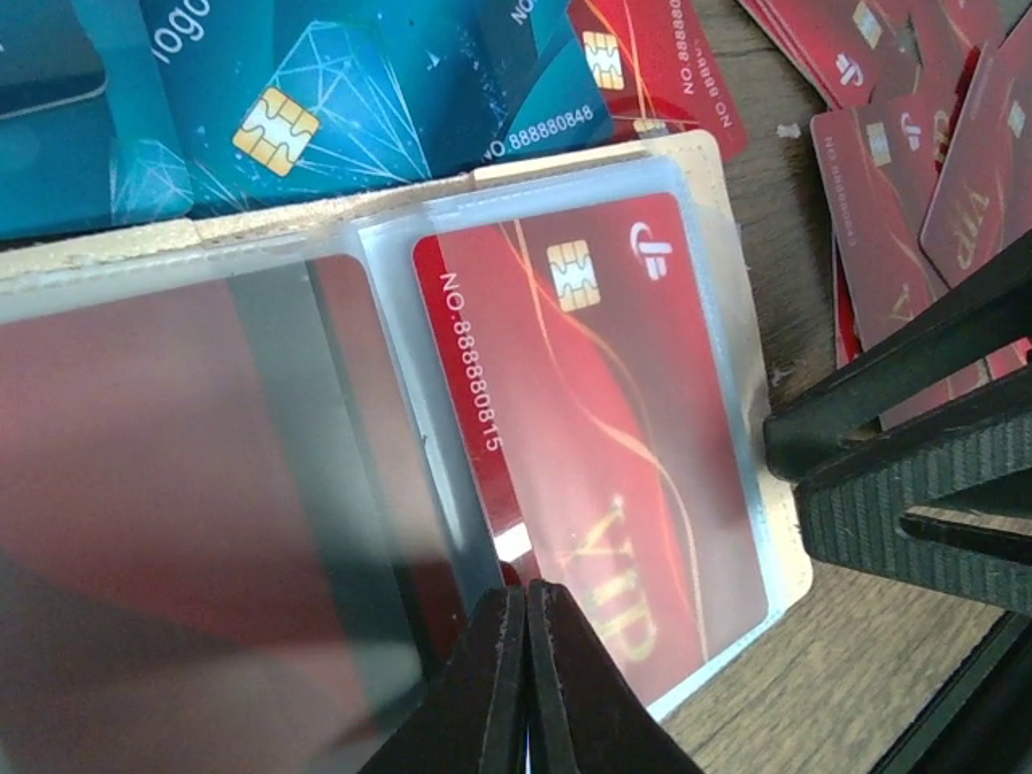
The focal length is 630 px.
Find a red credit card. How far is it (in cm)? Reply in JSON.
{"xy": [876, 149], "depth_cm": 16.3}
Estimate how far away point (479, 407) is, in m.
0.093
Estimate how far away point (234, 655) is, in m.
0.079
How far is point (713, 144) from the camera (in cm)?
12.8
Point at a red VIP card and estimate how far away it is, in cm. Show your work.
Position in the image: (568, 321)
Edge pixels: (542, 216), (653, 700)
Span in pixels = √((653 − 542)² + (700 − 216)²) = 497 px
Actual span ≈ 8.5 cm
Distance from the camera = focal length × actual span / span in pixels = 630 × 8.5 / 497 = 10.8 cm
